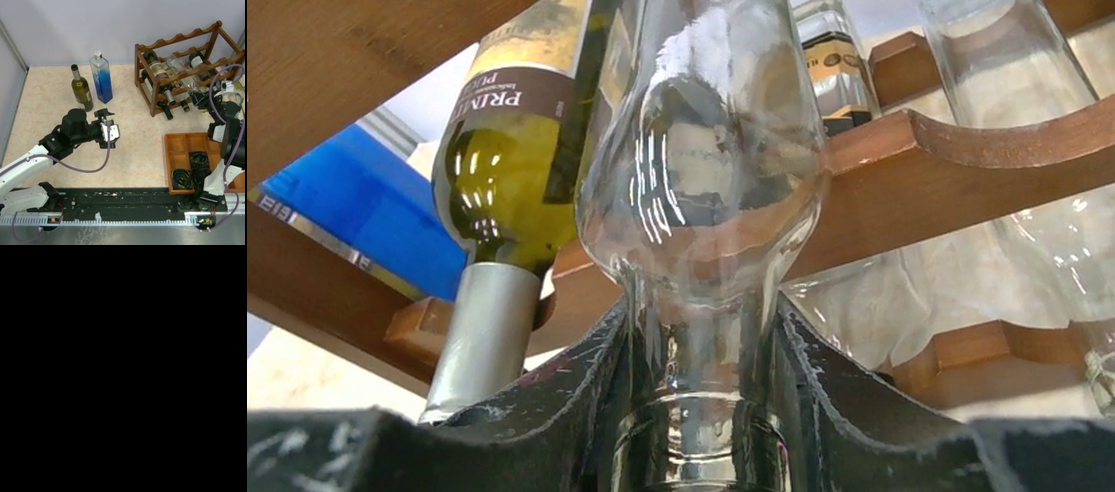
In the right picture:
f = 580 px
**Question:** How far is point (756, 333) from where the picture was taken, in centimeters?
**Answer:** 11.1

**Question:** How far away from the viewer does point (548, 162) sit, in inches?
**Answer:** 8.8

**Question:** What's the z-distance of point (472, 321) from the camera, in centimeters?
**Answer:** 20.4

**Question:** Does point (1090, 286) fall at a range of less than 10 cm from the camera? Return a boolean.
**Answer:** false

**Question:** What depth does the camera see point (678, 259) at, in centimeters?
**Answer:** 10.8

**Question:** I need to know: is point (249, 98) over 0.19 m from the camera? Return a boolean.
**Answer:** false

